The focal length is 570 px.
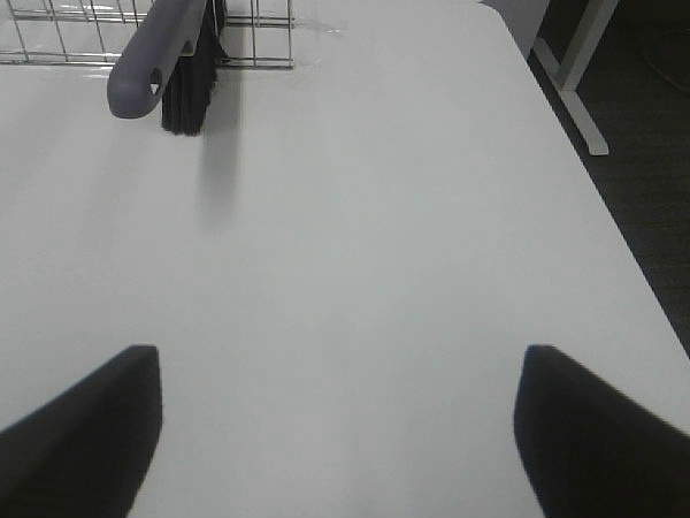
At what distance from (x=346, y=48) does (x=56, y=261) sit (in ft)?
1.227

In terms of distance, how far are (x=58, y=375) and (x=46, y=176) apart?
18.5cm

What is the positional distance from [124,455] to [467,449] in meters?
0.295

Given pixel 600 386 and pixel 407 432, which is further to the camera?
pixel 407 432

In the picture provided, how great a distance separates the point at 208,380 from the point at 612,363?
275 mm

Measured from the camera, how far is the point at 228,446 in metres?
0.350

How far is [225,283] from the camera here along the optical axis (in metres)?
0.421

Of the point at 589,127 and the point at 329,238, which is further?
the point at 589,127

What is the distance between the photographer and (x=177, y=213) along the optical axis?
458 millimetres

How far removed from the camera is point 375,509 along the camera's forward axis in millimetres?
335

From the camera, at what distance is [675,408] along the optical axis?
389 mm

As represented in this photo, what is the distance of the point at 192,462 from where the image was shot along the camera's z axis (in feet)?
1.124

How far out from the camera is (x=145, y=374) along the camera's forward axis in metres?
0.108

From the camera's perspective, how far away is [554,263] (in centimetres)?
45.9

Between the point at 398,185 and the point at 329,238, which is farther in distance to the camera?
the point at 398,185

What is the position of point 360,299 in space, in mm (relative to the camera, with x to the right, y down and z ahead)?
(11, 30, 422)

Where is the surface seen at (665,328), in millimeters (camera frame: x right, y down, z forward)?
(234, 51, 429)

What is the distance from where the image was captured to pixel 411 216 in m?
0.477

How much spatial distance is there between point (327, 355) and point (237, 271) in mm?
96

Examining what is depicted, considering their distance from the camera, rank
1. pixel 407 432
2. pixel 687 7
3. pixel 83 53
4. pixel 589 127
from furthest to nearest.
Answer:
pixel 687 7, pixel 589 127, pixel 83 53, pixel 407 432

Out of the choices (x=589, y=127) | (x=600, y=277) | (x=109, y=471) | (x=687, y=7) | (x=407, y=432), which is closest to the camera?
(x=109, y=471)

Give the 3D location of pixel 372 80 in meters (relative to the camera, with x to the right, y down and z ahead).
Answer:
(0.028, -0.186, 0.592)

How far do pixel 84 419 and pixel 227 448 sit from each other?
0.279m
